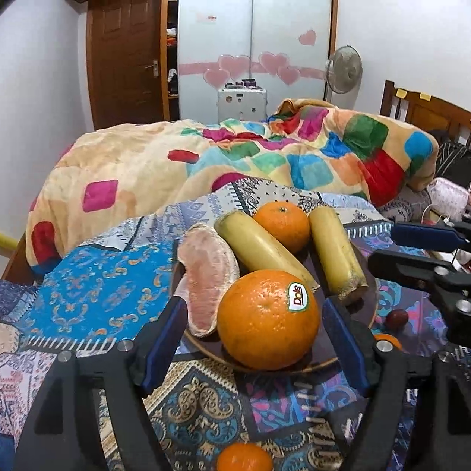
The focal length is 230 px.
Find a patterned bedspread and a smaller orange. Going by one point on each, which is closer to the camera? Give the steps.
Patterned bedspread: pixel (98, 298), depth ≈ 19.8 cm
Smaller orange: pixel (283, 225), depth ≈ 22.3 cm
Comparison: 19.8 < 22.3
Closer to the camera: patterned bedspread
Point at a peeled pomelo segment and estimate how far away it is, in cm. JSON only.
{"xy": [210, 279], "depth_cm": 17.4}
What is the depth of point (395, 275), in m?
0.110
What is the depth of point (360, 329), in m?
0.082
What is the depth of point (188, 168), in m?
0.502
